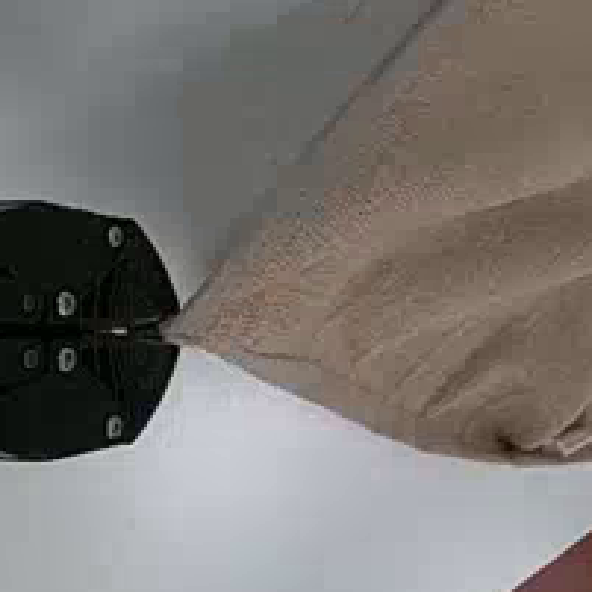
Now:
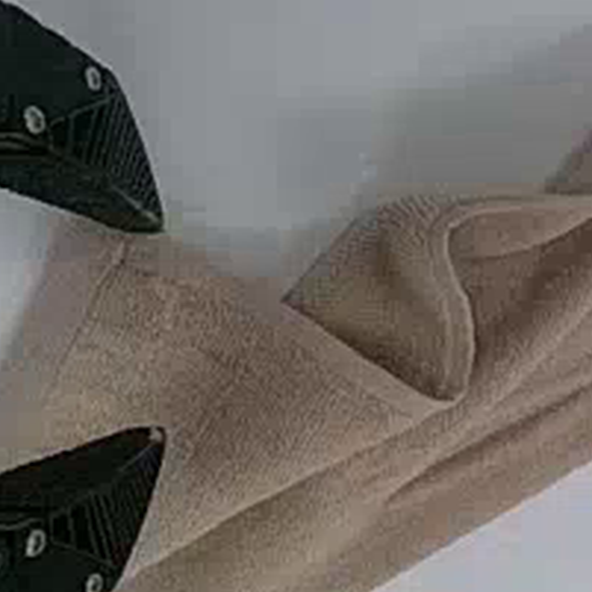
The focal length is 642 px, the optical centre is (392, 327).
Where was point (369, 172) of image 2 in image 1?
out of view
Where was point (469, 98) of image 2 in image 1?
out of view
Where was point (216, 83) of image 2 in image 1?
out of view
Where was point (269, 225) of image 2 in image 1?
out of view
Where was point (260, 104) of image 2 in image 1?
out of view
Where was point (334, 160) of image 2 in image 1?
out of view
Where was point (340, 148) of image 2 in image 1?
out of view
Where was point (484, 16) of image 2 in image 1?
out of view
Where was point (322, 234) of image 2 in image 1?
out of view
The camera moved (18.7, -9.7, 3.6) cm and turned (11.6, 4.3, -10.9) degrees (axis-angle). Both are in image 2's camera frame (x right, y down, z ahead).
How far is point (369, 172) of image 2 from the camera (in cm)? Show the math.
In image 1: out of view, so can't triangulate
Estimated depth ≈ 22.8 cm
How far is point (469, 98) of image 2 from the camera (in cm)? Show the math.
In image 1: out of view, so can't triangulate
Estimated depth ≈ 22.8 cm
